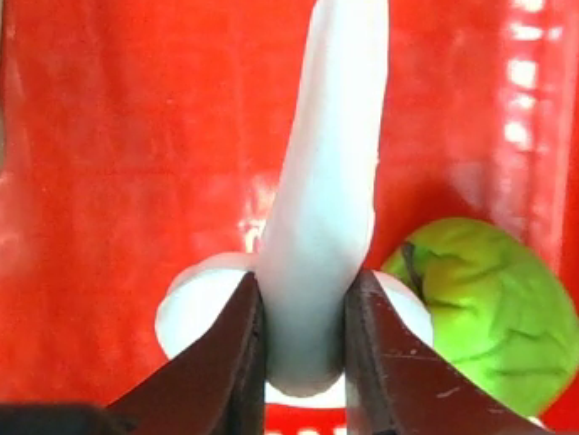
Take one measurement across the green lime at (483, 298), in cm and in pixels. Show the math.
Physical size ≈ 6.9 cm
Edge pixels: (416, 231), (568, 383)
Size in pixels = √((568 - 416)² + (383 - 231)²) = 215 px
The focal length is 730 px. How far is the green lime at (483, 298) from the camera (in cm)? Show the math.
Depth = focal length × physical size / size in pixels = 730 × 6.9 / 215 = 23.4 cm
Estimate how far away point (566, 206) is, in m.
0.278
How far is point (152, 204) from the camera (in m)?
0.260
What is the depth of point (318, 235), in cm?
12.8
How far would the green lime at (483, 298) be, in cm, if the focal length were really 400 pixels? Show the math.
Depth = focal length × physical size / size in pixels = 400 × 6.9 / 215 = 12.8 cm
